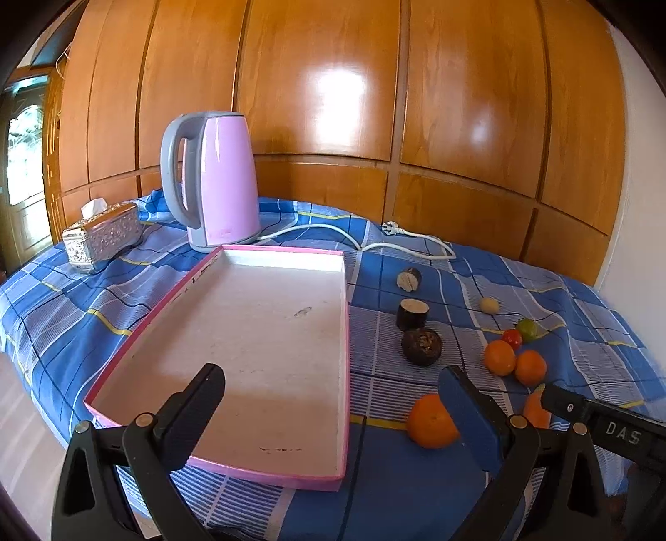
1. the depth at the surface at (x=244, y=386)? Tell me briefly.
The estimated depth of the surface at (x=244, y=386) from the camera is 18.4 centimeters.
2. the depth at the surface at (x=452, y=260)? Tell me briefly.
The estimated depth of the surface at (x=452, y=260) from the camera is 45.3 centimeters.
3. the depth at the surface at (x=417, y=256)? Tell me briefly.
The estimated depth of the surface at (x=417, y=256) from the camera is 40.3 centimeters.
4. the depth at the surface at (x=487, y=295)? Tell me briefly.
The estimated depth of the surface at (x=487, y=295) from the camera is 36.0 centimeters.
5. the depth at the surface at (x=377, y=278)? Tell me briefly.
The estimated depth of the surface at (x=377, y=278) from the camera is 37.4 centimeters.
6. the depth at the surface at (x=294, y=346)? Tell me briefly.
The estimated depth of the surface at (x=294, y=346) from the camera is 23.0 centimeters.
7. Checking: how far is the surface at (x=436, y=457) from my camera right now? Tell me briefly.
The surface at (x=436, y=457) has a depth from the camera of 14.0 centimeters.
8. How long would a straight line from the surface at (x=294, y=346) to the surface at (x=436, y=457) be? Tell me briefly.
The surface at (x=294, y=346) and the surface at (x=436, y=457) are 15.4 centimeters apart.
